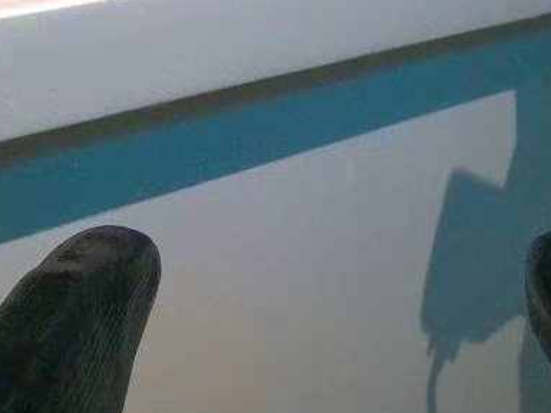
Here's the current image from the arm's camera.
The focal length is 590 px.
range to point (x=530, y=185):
321 mm
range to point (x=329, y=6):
191 mm
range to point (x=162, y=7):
169 mm
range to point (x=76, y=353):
69 mm
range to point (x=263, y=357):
297 mm
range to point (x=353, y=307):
307 mm
